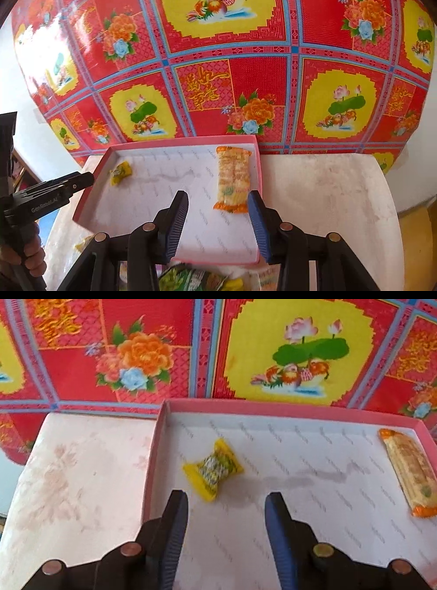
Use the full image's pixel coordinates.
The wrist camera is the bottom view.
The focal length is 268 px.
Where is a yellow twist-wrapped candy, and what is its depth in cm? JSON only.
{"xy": [212, 468], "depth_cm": 19.3}
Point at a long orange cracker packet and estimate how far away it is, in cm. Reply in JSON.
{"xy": [411, 476], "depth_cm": 20.8}
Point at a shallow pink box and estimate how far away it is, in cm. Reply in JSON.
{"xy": [154, 481], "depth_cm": 18.2}
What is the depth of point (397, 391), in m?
0.221
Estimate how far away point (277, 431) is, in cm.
24.9
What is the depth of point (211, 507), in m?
0.194
